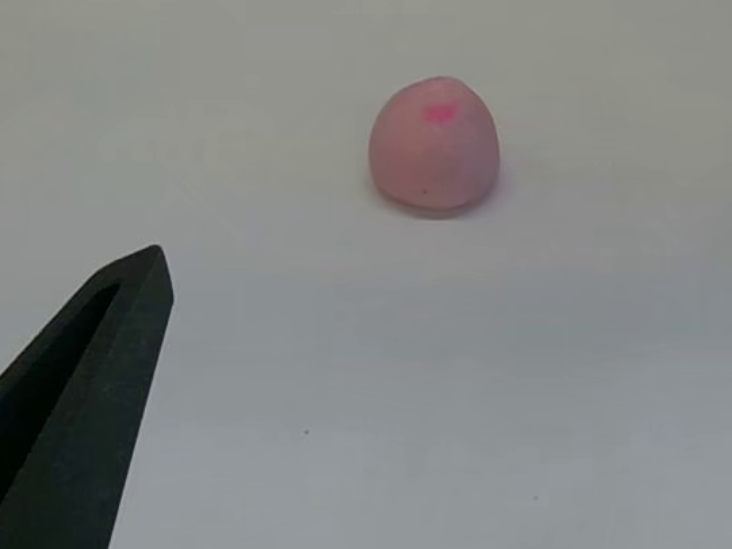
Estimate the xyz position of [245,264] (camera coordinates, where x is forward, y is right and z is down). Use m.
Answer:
(0.373, -0.050, -0.004)

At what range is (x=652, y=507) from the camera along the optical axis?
276 mm

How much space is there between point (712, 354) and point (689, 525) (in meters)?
0.079

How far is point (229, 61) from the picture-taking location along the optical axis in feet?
1.662

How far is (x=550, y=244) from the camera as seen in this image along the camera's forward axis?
0.377 metres

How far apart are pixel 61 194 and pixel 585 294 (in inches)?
9.55

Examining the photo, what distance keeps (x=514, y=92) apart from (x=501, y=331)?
184 mm

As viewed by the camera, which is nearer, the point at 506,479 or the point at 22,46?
the point at 506,479

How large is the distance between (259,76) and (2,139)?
137 mm

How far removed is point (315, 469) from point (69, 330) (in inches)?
7.89

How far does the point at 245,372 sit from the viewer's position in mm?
328

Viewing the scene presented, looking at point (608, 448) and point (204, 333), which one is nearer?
point (608, 448)

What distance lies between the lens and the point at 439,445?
298mm

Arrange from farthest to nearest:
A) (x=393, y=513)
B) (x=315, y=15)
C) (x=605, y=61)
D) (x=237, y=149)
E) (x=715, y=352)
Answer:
(x=315, y=15) → (x=605, y=61) → (x=237, y=149) → (x=715, y=352) → (x=393, y=513)

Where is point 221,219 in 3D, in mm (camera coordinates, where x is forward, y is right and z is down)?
(397, -64, -24)

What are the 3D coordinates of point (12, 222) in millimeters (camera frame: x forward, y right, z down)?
(400, -157, -23)

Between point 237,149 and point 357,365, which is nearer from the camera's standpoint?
point 357,365

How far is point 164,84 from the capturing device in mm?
490

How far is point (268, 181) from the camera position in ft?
1.370

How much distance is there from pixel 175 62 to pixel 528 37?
8.13 inches

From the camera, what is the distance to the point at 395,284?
1.184ft

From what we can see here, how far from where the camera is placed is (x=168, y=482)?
11.48 inches

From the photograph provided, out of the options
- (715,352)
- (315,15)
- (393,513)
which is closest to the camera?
(393,513)
